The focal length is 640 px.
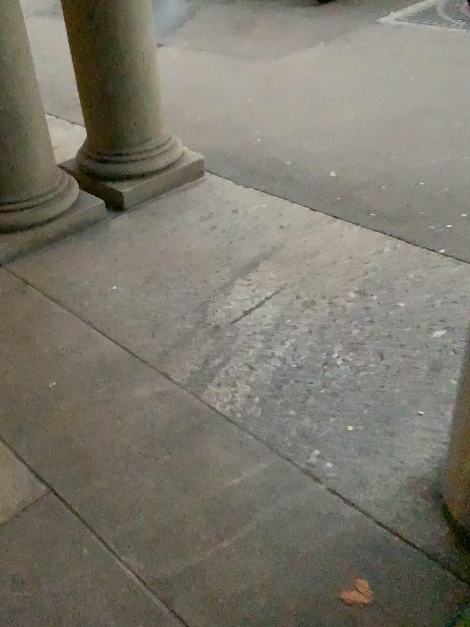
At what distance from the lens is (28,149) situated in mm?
2728

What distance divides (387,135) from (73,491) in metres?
2.95

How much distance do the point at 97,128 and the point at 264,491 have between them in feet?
6.98

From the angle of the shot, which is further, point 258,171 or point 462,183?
point 258,171

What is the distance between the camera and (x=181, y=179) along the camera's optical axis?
11.1 ft

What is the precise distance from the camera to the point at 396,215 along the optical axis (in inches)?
119

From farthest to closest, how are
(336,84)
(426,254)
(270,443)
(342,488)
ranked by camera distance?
(336,84) → (426,254) → (270,443) → (342,488)

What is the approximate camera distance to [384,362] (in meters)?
2.15

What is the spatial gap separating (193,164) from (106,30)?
2.74ft

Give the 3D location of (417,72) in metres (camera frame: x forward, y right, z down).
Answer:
(4.92, 1.43, -1.89)

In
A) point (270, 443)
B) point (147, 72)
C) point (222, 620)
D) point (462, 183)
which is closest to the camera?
point (222, 620)

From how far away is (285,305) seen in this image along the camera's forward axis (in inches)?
96.6

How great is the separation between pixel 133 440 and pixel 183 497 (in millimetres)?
267

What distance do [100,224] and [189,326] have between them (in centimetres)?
98

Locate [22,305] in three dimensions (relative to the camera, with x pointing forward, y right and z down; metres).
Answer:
(2.53, -0.85, -0.03)

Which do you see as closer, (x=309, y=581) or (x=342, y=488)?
(x=309, y=581)

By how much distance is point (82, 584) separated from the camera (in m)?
1.55

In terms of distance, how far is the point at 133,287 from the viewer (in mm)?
2596

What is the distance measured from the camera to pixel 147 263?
2749 mm

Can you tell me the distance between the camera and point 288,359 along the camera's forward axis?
2191mm

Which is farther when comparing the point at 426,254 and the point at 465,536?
the point at 426,254

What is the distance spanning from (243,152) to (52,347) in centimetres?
193

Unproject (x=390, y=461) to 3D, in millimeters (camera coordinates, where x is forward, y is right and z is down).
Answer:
(1812, 434, 412)
